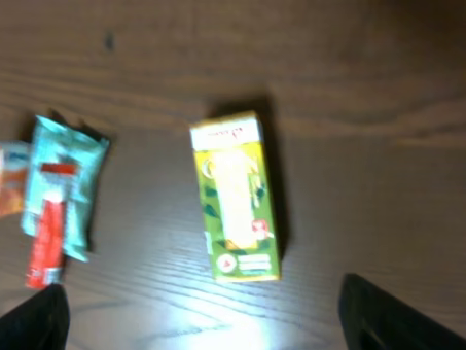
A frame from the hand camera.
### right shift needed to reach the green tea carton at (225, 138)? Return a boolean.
true

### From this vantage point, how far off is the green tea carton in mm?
approx. 262 millimeters

